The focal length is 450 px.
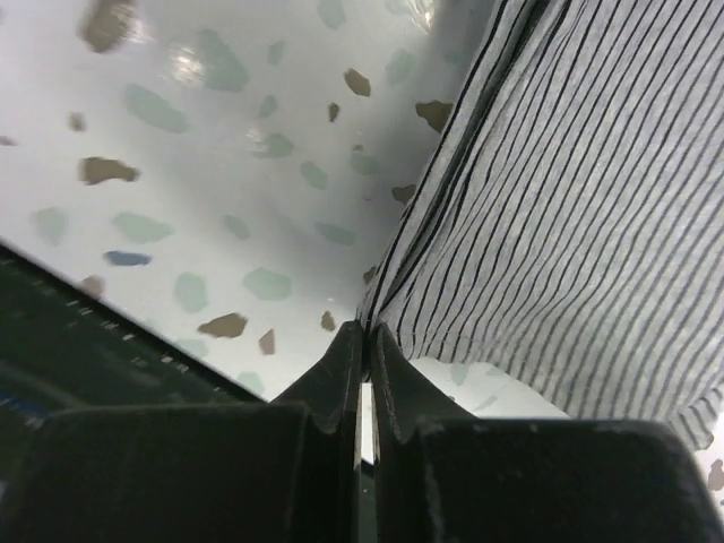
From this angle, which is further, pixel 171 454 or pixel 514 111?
pixel 514 111

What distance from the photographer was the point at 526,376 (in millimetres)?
211

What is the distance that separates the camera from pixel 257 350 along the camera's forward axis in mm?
195

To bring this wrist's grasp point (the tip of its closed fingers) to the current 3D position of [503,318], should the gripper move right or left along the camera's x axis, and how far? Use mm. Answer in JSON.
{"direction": "right", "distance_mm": 58}

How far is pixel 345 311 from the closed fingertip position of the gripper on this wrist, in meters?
0.041

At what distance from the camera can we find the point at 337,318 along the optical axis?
191 mm

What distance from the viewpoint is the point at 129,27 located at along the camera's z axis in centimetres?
13.4

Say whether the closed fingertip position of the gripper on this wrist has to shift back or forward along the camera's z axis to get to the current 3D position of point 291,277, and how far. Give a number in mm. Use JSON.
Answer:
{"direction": "forward", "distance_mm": 30}

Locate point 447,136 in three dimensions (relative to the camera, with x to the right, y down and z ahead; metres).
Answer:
(0.027, -0.049, 0.155)

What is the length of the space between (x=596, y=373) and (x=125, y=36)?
22.3 centimetres

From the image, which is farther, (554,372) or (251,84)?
(554,372)

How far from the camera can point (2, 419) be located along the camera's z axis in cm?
19.3

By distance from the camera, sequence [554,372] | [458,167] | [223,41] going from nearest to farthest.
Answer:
[223,41] → [458,167] → [554,372]

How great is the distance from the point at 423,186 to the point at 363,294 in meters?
0.051

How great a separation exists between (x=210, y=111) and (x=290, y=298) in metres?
0.076

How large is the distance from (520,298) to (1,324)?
0.209 meters

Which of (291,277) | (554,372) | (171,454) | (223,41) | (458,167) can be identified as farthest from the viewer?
(554,372)

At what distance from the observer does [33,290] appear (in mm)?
169

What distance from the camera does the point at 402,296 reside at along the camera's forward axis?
0.587ft

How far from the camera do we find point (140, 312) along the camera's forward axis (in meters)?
0.181

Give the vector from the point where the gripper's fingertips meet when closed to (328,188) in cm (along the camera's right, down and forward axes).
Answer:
(-1.4, -5.1, 1.4)

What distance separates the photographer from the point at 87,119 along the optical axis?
0.145 m

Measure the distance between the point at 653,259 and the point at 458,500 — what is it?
0.184 m

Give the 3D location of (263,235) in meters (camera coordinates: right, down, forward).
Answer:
(-0.041, -0.016, 0.170)

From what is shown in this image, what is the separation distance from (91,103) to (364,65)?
3.54 inches

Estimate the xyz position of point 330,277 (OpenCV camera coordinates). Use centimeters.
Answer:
(-1.6, 0.0, 18.1)
